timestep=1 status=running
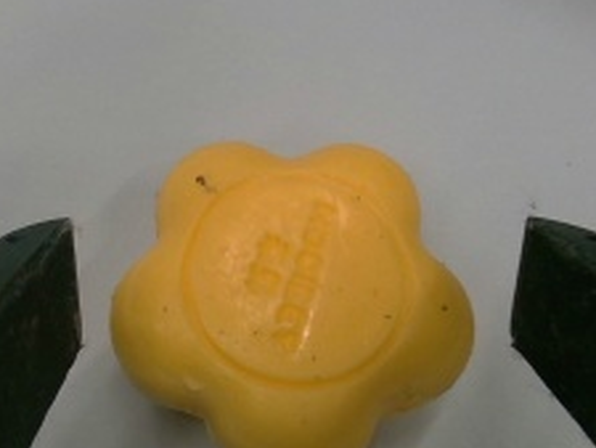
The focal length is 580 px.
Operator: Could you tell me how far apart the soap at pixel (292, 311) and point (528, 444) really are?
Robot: 67 millimeters
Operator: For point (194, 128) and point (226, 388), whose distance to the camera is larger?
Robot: point (194, 128)
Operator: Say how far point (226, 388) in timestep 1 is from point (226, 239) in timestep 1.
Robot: 24 millimeters
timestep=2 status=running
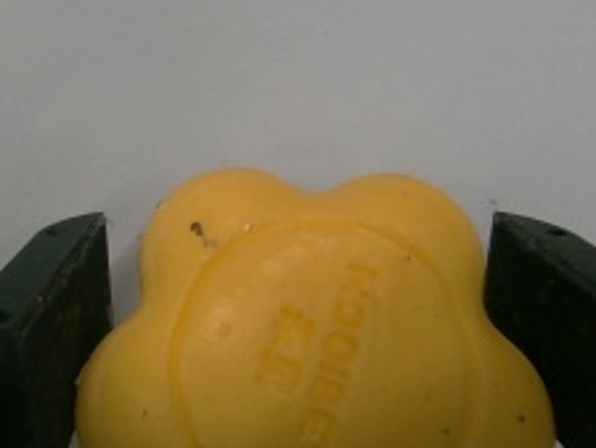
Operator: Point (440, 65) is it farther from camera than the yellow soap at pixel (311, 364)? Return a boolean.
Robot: true
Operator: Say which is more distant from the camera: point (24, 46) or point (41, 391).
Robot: point (24, 46)
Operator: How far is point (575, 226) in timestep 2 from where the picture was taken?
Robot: 125 millimeters
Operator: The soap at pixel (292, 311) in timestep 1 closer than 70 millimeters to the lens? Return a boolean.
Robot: false
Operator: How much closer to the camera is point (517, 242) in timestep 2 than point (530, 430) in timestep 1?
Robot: 40 millimeters
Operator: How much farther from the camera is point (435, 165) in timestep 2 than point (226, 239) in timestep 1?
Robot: 27 millimeters
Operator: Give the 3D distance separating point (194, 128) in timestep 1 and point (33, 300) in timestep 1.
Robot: 79 millimeters
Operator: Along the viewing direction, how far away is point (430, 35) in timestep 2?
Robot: 135 millimeters
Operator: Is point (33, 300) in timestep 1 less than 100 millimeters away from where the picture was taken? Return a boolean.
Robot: true
